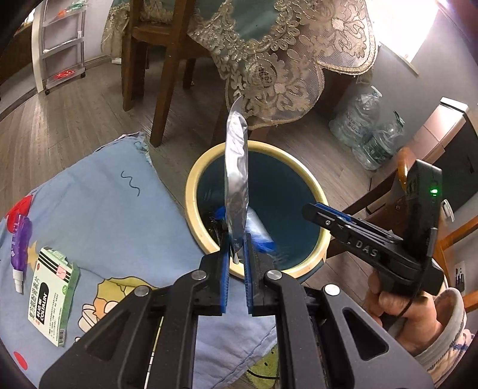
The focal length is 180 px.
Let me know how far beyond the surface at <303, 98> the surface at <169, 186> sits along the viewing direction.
approximately 26.9 centimeters

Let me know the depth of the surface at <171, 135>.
approximately 66.8 centimeters

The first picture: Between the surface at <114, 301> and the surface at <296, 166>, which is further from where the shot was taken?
the surface at <296, 166>

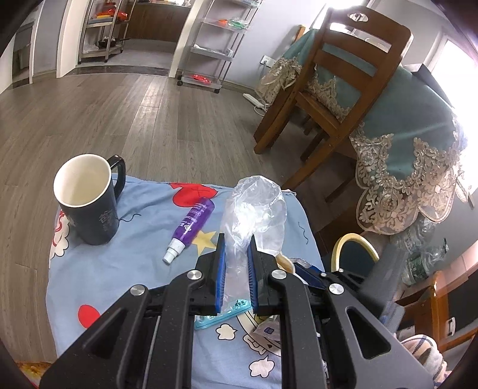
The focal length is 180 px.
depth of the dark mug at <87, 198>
approximately 20.1 centimeters

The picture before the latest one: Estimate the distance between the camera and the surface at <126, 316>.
approximately 4.8 centimeters

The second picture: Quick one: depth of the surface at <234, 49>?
approximately 106.4 centimeters

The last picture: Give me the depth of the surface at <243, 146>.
approximately 96.1 centimeters

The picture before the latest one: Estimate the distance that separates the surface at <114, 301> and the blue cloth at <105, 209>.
approximately 13.2 centimeters

